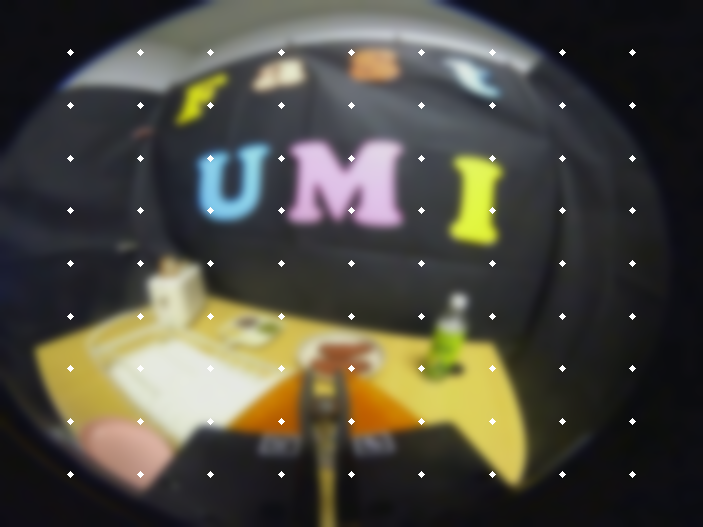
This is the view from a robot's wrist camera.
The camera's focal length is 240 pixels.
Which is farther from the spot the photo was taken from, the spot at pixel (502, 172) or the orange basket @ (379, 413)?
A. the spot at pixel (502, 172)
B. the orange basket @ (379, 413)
A.
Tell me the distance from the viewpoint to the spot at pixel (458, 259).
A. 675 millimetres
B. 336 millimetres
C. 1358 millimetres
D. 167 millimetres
A.
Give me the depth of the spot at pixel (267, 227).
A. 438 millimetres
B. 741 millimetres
B.
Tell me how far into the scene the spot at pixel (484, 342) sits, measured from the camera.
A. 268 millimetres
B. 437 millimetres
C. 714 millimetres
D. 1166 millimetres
C.
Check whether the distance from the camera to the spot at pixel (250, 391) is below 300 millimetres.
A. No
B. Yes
A.
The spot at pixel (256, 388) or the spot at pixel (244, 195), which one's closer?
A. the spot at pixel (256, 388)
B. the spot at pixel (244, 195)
A.
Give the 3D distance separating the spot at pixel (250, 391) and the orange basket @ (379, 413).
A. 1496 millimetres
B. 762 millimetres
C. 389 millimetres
C.
